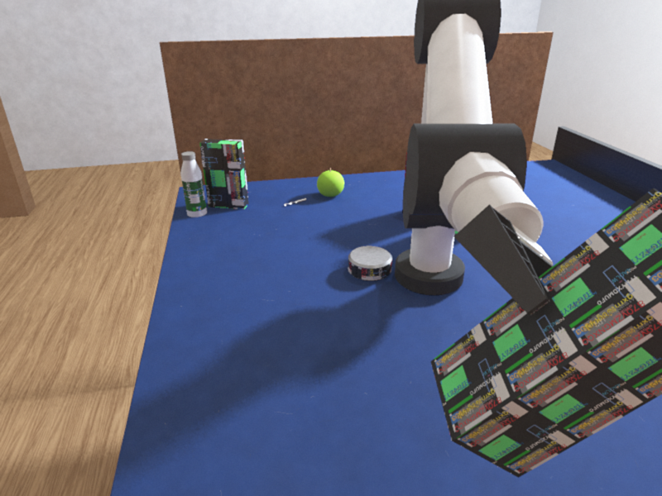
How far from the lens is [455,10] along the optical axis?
26.47 inches

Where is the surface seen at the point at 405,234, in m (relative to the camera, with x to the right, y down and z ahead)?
(0.169, -0.031, 1.095)

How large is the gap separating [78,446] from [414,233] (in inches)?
56.23

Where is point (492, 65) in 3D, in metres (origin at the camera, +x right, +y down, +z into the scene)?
(0.516, -0.582, 1.543)

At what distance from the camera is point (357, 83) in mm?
1488

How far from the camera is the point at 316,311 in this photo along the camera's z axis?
2.747 ft

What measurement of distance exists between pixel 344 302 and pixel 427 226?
0.198 meters

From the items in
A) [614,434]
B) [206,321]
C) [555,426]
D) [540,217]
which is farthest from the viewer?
[206,321]

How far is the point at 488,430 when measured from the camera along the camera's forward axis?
327mm

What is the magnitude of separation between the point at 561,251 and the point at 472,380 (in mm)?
778

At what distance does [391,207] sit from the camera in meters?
1.227

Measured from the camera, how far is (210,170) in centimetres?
118.9

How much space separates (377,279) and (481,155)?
46.9 cm

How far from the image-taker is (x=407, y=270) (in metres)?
0.887

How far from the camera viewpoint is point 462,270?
34.93 inches

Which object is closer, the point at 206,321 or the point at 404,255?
the point at 206,321

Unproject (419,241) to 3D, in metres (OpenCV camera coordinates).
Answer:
(0.158, -0.011, 0.866)

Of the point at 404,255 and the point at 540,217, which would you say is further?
the point at 404,255

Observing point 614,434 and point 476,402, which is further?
point 614,434

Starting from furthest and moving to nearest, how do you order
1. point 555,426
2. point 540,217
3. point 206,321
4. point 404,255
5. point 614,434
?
point 404,255
point 206,321
point 614,434
point 540,217
point 555,426

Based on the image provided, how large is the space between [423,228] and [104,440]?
1.408 meters

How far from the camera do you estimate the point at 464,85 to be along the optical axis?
1.851 ft

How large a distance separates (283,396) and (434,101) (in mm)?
432
